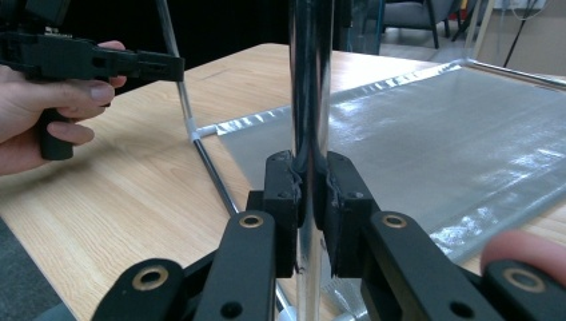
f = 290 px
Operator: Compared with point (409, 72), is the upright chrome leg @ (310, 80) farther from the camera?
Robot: No.
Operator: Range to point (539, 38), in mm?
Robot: Maybe 1196 millimeters.
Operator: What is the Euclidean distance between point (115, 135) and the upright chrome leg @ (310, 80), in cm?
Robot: roughly 36.7 centimeters
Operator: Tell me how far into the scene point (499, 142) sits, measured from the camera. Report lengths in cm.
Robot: About 29.6 centimeters from the camera.
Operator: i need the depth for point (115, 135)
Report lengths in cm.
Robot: About 36.6 centimeters from the camera.
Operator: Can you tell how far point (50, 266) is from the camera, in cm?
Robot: Its depth is about 20.5 centimeters.
